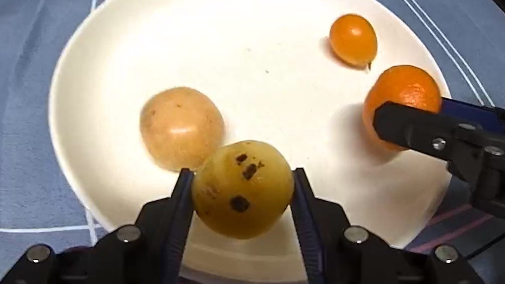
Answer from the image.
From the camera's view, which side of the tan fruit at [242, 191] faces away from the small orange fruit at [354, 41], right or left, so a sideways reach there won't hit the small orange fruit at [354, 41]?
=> left
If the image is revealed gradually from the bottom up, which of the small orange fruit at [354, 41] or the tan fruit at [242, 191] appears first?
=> the tan fruit
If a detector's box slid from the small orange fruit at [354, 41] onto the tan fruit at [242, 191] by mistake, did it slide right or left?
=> left
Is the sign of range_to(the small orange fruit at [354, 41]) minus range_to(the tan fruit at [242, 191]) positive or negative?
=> positive
